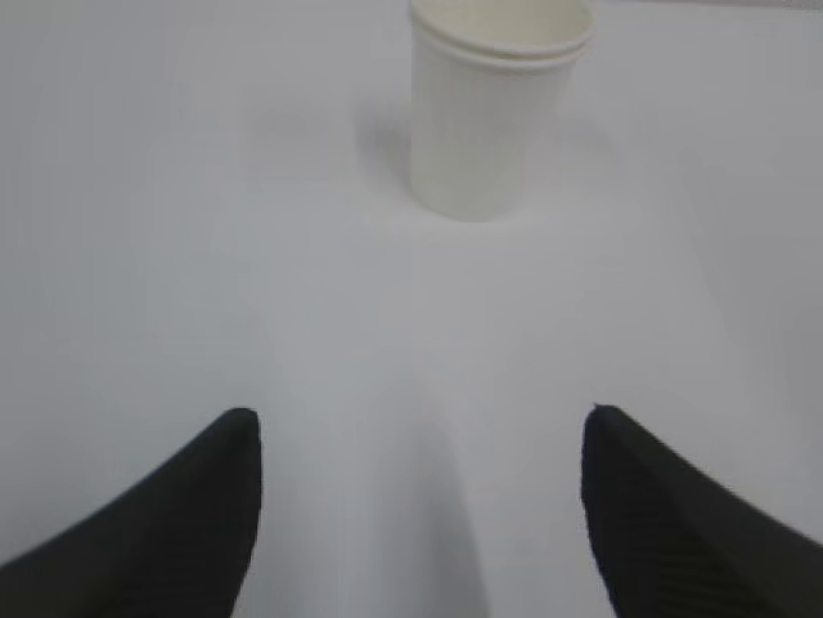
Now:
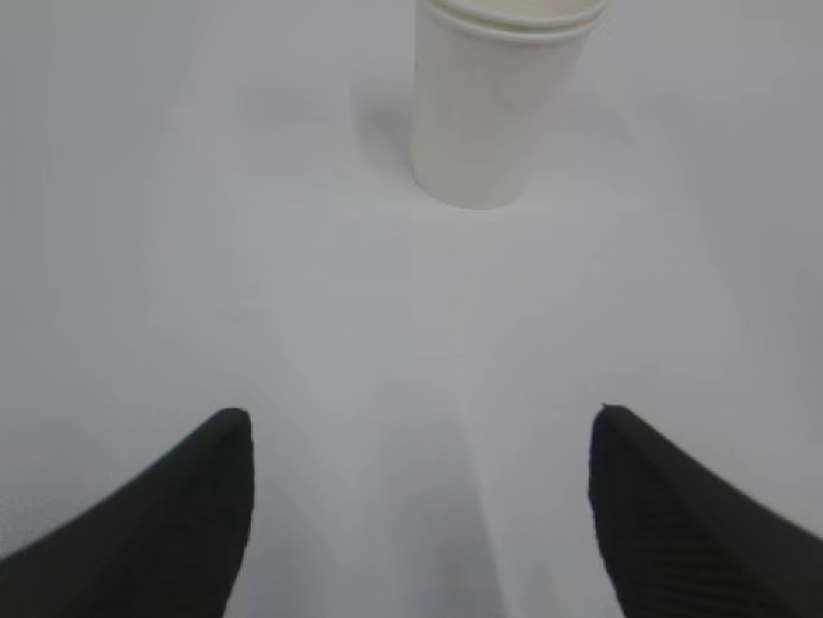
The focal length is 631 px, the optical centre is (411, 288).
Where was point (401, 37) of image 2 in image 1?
[401, 57]
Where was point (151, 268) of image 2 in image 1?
[159, 279]
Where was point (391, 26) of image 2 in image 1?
[391, 45]
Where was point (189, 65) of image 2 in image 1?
[196, 83]
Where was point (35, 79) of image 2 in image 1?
[48, 96]
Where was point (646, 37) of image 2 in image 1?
[637, 57]
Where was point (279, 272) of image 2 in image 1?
[282, 284]
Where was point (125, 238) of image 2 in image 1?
[135, 251]
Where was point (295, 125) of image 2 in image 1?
[297, 142]
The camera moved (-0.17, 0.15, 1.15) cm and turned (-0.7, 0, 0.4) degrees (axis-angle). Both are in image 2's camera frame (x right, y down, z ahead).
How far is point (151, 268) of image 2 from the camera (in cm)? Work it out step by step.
In image 1: (159, 279)
Lens distortion: small
With the camera's turn undone = (159, 279) rotated by (0.7, 0, -0.4) degrees = (159, 273)
Disparity in x = 159 - 151 = 8 px, too small to triangulate
Estimated depth: about 23.1 cm
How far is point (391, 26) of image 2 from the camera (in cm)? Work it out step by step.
In image 1: (391, 45)
Lens distortion: small
With the camera's turn undone = (391, 45) rotated by (0.7, 0, -0.4) degrees = (389, 36)
Disparity in y = 36 - 26 = 10 px
Pixels from centre = 36 - 288 = -252 px
Depth = (focal length * move down - pixels from centre * move ahead) / disparity = (631 * 0.15 - (-252) * 1.15) / 10 = (94.65 - (-289.8)) / 10 = 384.45 / 10 = 38.4 cm
